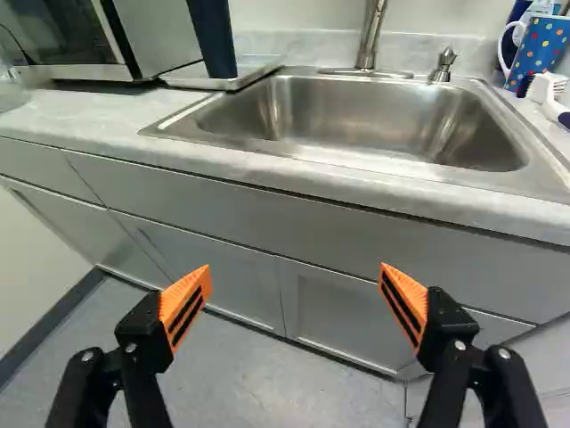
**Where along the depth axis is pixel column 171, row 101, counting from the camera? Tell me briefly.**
Approximately 18.3 in.

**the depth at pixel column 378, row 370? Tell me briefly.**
Depth: 30.3 in.

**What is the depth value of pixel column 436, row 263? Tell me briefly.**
The depth is 11.7 in.

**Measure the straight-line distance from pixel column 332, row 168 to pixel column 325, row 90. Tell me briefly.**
18.2 in

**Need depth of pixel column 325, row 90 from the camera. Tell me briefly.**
That's 24.0 in.

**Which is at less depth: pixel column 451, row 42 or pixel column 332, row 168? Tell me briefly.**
pixel column 332, row 168

